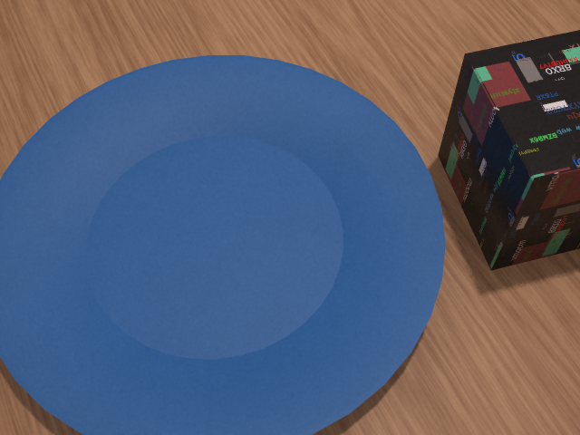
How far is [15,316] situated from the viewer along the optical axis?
0.322 metres

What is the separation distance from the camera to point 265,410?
0.300 m

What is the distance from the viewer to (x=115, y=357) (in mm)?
318

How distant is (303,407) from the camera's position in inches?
11.80

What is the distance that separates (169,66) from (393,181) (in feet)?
0.448

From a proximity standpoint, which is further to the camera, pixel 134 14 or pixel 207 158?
pixel 134 14

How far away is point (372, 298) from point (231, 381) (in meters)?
0.072

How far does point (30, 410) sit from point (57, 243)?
0.253ft

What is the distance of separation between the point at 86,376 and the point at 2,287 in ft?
0.193

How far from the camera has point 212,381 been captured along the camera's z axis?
312mm

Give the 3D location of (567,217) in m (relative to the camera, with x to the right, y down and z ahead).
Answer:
(0.120, 0.000, 0.320)

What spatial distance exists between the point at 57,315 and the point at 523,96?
220 millimetres

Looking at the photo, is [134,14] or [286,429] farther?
[134,14]

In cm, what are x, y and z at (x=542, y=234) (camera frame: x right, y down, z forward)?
(11.2, 0.7, 32.8)

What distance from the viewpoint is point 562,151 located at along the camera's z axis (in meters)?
0.291

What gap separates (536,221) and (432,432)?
0.099m

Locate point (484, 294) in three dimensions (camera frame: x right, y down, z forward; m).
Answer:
(0.089, 0.036, 0.341)

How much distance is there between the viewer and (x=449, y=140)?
1.188 feet

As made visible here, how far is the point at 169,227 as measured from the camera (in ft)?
1.172

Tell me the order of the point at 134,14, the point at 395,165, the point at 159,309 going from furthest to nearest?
the point at 134,14
the point at 395,165
the point at 159,309

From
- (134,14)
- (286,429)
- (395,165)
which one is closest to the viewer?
(286,429)

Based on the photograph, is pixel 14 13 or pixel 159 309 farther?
pixel 14 13

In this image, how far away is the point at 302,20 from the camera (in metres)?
0.437
